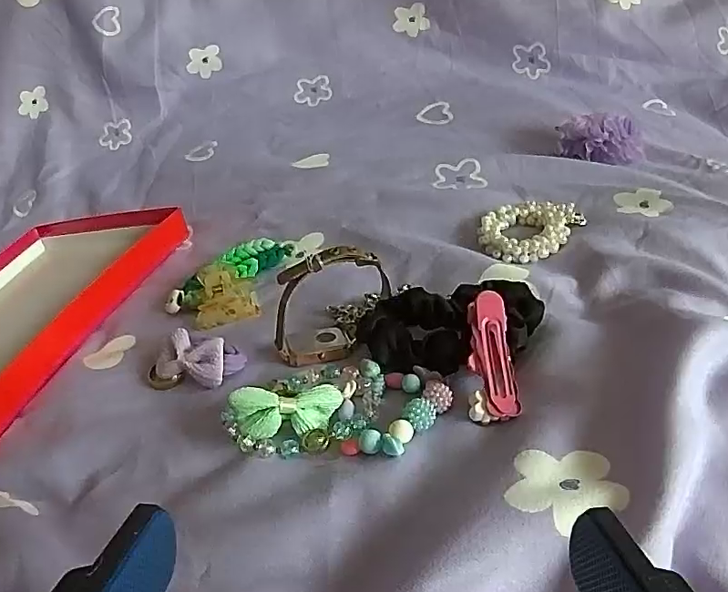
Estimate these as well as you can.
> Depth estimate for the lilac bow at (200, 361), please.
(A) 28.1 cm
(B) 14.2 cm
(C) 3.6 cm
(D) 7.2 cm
A
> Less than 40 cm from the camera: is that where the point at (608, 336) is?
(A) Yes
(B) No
A
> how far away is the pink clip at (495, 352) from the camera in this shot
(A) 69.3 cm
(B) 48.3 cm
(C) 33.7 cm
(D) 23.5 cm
D
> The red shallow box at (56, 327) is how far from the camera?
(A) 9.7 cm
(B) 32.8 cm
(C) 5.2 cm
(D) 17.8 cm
B
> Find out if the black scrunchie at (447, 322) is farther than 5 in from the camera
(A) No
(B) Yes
B
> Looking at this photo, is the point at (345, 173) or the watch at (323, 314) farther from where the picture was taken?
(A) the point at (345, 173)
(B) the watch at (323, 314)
A
